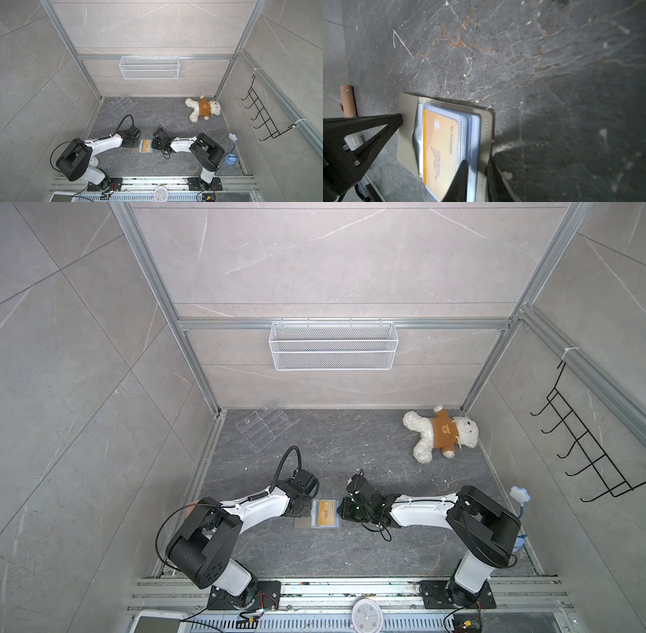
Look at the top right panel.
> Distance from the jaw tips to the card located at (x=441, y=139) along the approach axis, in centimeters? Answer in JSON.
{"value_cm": 1.7}
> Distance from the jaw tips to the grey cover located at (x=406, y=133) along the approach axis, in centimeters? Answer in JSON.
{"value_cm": 6.8}
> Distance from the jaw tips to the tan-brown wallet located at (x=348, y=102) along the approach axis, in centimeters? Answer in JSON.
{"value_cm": 22.6}
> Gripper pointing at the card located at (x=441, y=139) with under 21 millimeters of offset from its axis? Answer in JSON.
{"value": false}
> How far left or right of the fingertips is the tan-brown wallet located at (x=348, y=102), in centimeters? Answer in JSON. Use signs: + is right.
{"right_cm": -38.1}
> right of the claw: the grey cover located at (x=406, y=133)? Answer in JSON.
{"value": false}
